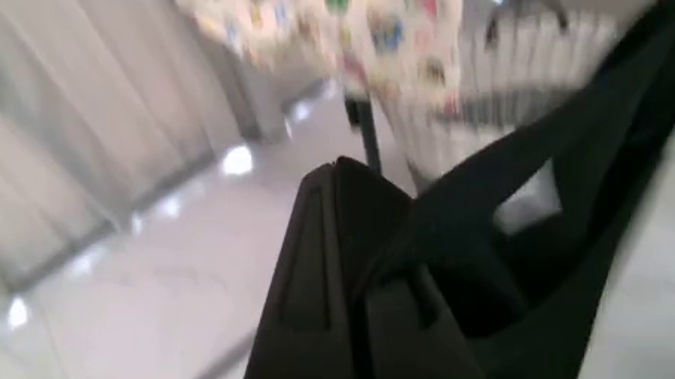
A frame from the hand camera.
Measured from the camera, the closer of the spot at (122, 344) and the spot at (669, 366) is the spot at (669, 366).
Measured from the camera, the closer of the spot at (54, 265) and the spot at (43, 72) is the spot at (43, 72).
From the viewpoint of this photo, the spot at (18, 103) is 108 cm away.
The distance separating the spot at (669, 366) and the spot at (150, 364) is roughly 106 cm.
